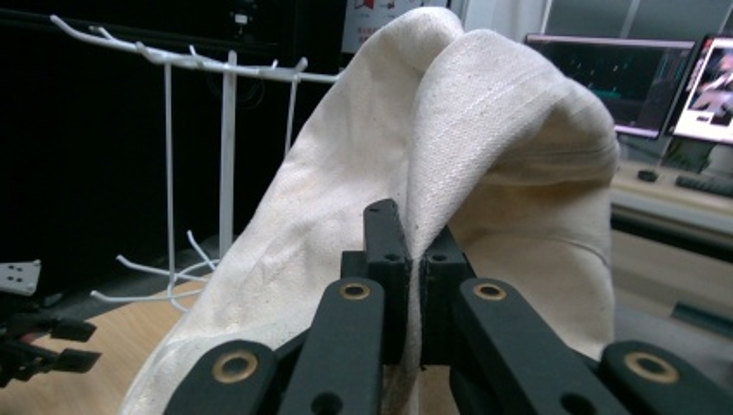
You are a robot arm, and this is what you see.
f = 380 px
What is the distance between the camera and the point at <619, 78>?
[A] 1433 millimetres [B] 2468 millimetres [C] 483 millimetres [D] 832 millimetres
A
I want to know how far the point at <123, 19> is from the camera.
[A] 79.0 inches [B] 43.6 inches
B
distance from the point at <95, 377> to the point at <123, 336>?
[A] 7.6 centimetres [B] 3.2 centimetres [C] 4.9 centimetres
A
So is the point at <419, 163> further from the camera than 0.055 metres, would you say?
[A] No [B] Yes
B
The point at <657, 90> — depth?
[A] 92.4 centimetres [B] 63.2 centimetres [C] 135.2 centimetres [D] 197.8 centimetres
C
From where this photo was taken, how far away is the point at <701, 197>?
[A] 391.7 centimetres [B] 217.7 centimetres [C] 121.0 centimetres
C
